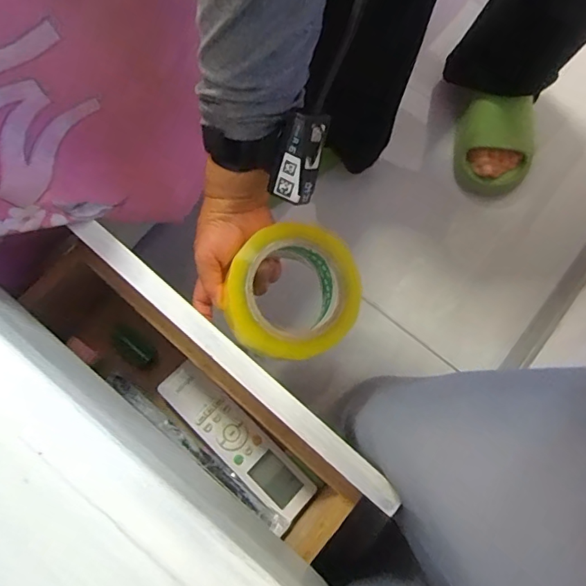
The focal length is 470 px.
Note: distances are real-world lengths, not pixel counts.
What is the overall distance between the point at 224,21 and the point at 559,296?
543mm

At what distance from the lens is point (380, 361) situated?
64.5 cm

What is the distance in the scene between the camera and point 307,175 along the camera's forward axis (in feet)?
1.219

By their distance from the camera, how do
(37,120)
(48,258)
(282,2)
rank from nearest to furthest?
1. (282,2)
2. (37,120)
3. (48,258)

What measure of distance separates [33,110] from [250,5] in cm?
19.7

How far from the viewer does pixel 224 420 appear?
0.492 meters

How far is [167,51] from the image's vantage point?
435 mm

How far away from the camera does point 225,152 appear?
371 mm

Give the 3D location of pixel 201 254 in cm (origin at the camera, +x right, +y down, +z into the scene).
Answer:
(-8.0, -3.3, 41.2)

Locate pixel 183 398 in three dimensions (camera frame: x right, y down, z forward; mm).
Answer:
(-115, 111, 498)

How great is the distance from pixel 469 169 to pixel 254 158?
0.409 metres

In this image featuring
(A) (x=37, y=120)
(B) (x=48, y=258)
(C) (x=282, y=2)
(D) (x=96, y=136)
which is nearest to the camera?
(C) (x=282, y=2)

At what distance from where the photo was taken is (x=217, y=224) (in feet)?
1.324

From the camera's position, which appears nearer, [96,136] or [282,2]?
[282,2]

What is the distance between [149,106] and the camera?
0.452m

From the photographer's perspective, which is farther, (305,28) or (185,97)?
(185,97)

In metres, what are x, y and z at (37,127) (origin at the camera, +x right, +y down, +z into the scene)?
(-0.206, -0.134, 0.383)

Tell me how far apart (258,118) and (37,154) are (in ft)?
0.603

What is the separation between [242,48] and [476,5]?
456 mm

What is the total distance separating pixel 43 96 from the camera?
36.8 cm

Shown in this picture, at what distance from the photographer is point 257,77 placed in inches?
12.80

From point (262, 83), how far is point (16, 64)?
0.172 meters

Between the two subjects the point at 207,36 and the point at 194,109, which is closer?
the point at 207,36
